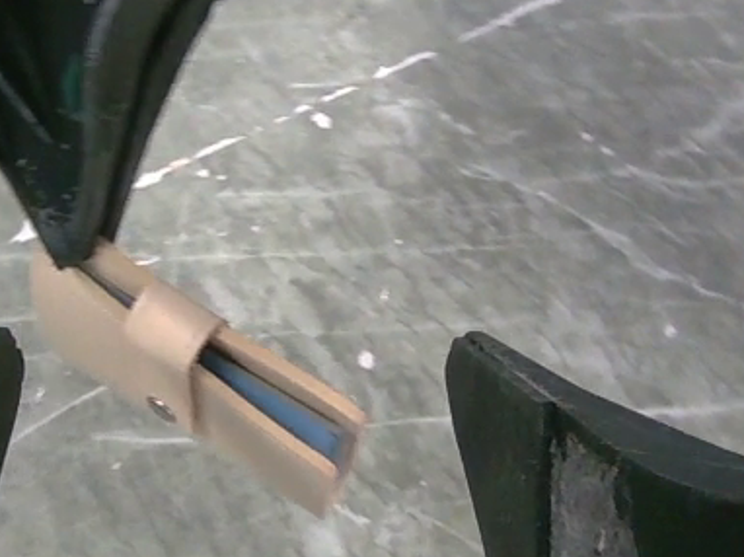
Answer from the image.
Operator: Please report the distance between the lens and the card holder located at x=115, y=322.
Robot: 20.2 cm
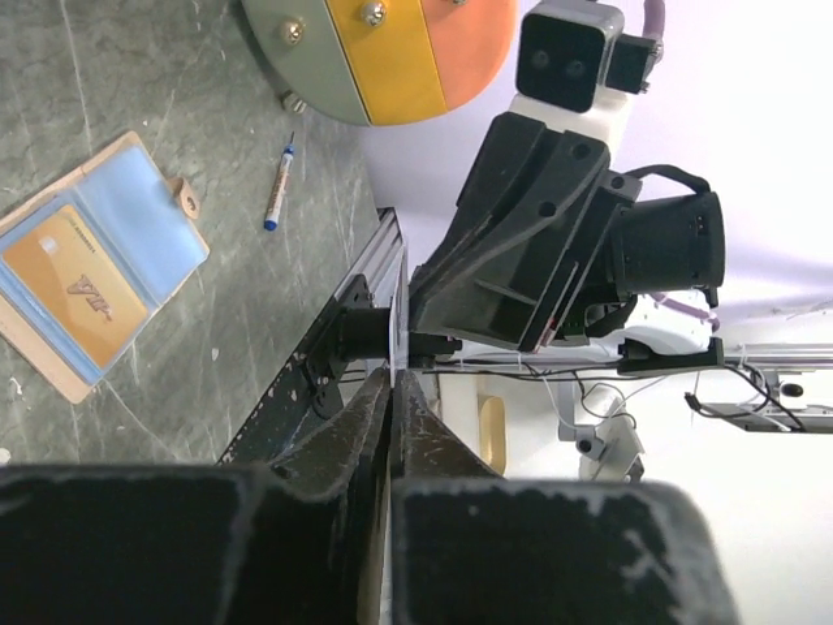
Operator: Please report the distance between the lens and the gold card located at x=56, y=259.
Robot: 29.0 cm
